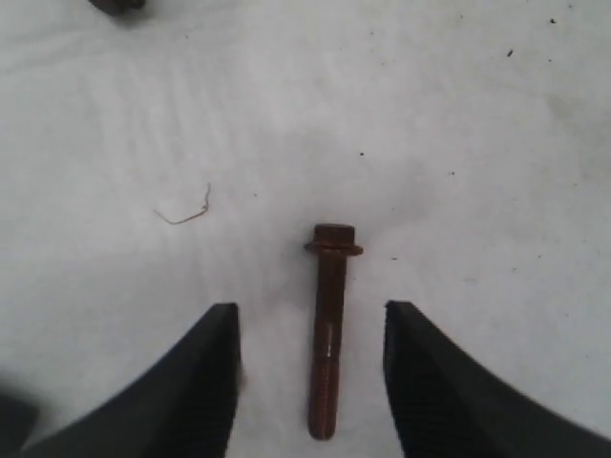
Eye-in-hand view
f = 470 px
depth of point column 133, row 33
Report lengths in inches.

6.0

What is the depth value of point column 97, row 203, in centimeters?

14.6

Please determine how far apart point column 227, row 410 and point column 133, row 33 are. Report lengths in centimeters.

11.7

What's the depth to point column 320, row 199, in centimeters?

17.1

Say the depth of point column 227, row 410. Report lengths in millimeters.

104

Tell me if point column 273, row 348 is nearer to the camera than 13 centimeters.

no

